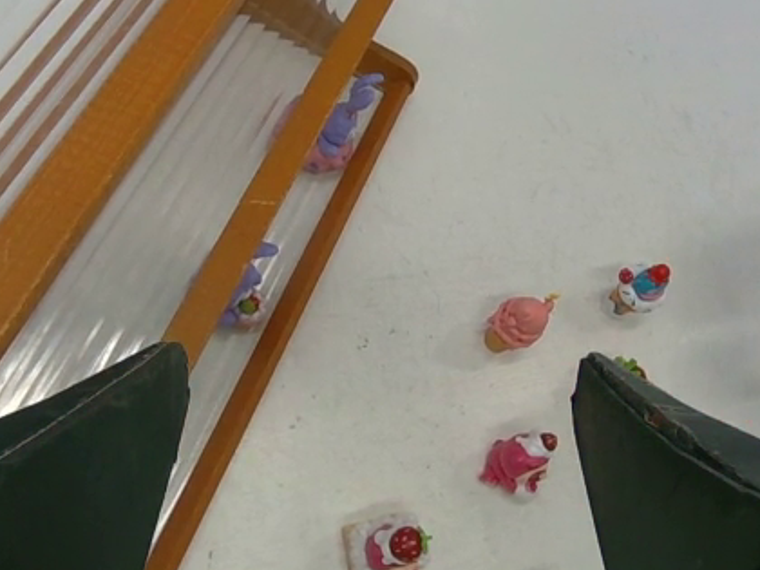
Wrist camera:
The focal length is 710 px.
The photo places the purple bunny toy @ (247,306) at a depth of 19.3 in.
To line up with the purple bunny toy @ (247,306), the gripper must shift left.
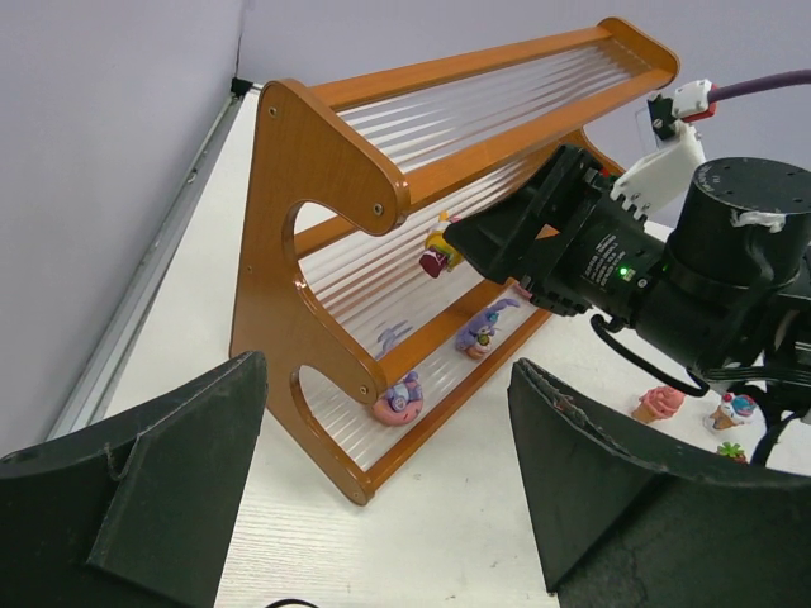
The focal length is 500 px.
The photo places the purple bunny @ (474,336) at a depth of 22.7 in.
To line up with the purple bunny @ (474,336), the gripper must shift right.
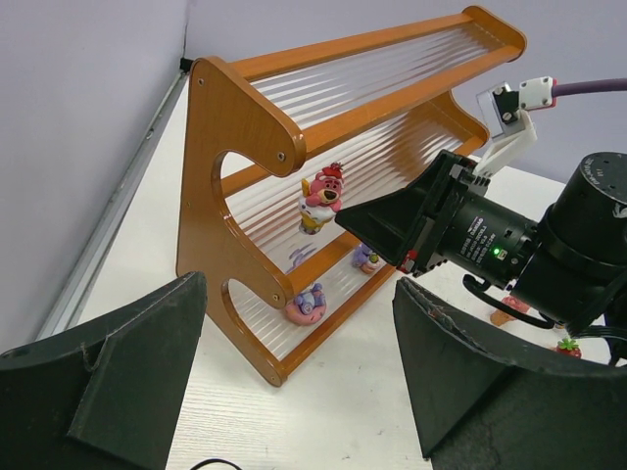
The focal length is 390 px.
The photo places the strawberry cake toy @ (318,203) at a depth of 13.8 in.
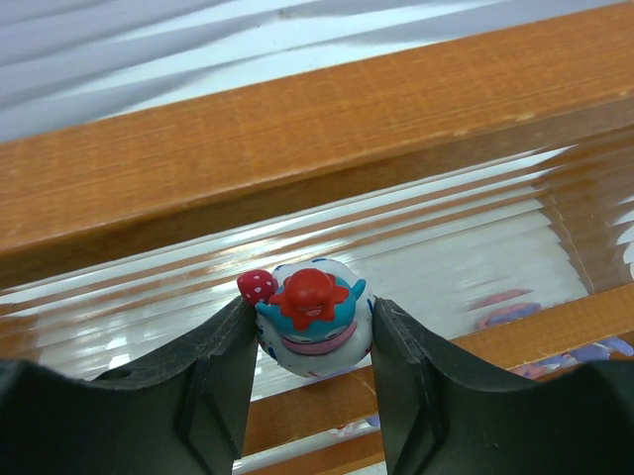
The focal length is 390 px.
The photo places the strawberry cake toy @ (313,306) at a depth of 4.4 in.
